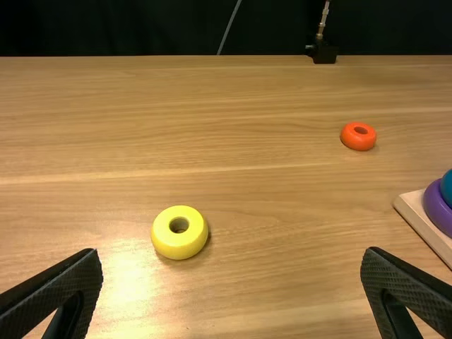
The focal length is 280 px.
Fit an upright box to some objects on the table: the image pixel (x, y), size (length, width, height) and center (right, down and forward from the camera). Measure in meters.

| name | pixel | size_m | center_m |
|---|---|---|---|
| yellow ring | [179, 232] | [0.044, 0.044, 0.021] | [-0.040, 0.057, 0.235] |

